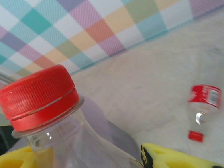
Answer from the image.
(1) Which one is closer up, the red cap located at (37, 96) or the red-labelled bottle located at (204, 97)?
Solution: red cap
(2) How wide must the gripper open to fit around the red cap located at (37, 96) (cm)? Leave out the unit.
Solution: 2.2
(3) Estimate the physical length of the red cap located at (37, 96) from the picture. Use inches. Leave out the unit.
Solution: 1.3
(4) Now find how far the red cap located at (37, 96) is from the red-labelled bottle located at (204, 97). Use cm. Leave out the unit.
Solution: 40.2
